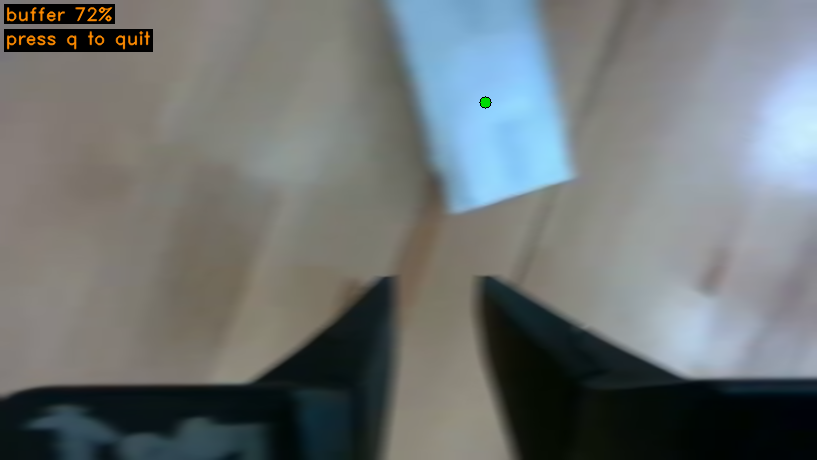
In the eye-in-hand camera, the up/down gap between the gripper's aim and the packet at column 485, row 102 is two inches up.
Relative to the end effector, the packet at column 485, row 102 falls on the right.
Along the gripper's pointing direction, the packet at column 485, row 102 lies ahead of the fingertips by two inches.
